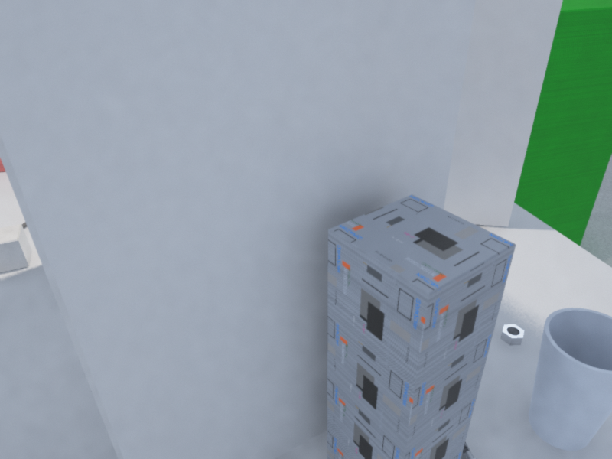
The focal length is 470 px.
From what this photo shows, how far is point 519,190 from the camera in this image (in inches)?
50.42

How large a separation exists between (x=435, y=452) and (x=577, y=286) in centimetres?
35.0

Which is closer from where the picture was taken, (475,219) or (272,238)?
(272,238)

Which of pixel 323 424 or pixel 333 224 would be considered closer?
pixel 333 224

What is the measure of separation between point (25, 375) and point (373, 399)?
1.174ft

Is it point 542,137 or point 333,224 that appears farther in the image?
point 542,137

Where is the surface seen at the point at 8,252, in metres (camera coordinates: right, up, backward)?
(-0.372, -0.029, -0.584)

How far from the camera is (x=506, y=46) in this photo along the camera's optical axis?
1.773ft

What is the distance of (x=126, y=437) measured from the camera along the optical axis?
28.1 centimetres

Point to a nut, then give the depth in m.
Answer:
[515, 336], 0.467 m

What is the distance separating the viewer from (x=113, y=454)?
37.8 centimetres

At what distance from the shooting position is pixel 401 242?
24.3cm

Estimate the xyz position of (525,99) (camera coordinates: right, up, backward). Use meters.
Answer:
(0.267, 0.157, -0.566)

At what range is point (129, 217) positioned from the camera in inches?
8.66

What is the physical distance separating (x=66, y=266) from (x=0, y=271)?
0.469 meters

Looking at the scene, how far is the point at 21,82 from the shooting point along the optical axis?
0.175 meters

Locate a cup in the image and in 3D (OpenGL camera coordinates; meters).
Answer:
(571, 382), at (0.189, -0.109, -0.333)

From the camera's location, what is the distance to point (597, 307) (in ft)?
1.693

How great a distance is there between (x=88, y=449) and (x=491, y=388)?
352 millimetres
